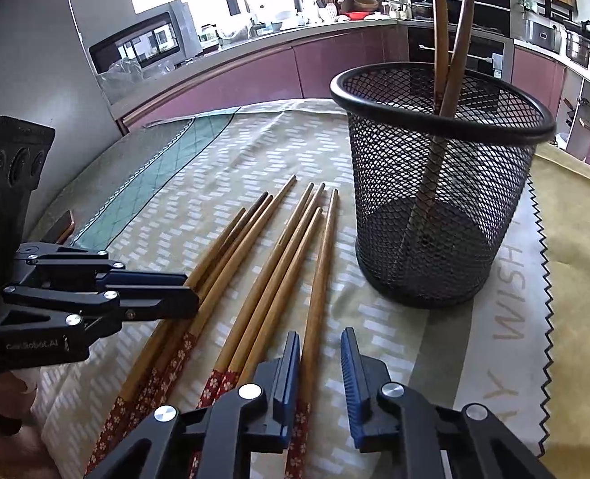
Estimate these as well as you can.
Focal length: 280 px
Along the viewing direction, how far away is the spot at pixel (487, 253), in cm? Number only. 10.0
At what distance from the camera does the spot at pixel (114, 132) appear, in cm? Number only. 47.1
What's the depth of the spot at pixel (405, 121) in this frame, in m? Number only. 0.067
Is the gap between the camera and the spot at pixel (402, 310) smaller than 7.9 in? Yes.
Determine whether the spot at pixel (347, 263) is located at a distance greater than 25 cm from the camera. No.
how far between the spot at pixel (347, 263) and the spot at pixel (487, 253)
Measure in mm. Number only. 78
